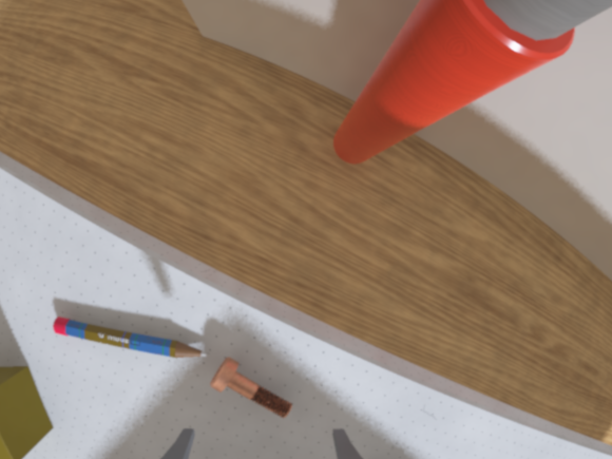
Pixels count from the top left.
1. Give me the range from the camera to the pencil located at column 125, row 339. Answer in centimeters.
Around 17.0 cm.
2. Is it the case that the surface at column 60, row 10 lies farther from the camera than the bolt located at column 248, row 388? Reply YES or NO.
YES
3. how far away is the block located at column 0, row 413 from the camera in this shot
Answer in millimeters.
Somewhere near 139 mm.
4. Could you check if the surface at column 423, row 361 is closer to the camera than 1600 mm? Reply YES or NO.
YES
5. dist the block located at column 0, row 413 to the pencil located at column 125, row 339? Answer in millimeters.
Estimated: 102 mm.
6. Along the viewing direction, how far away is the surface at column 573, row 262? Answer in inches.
About 32.1 in from the camera.
